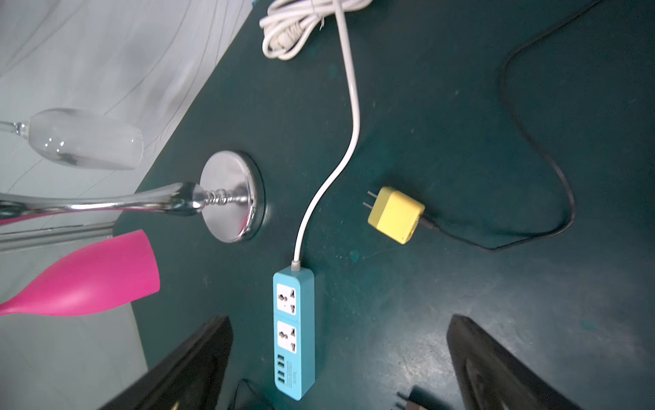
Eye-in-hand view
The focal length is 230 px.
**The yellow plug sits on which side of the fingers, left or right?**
right

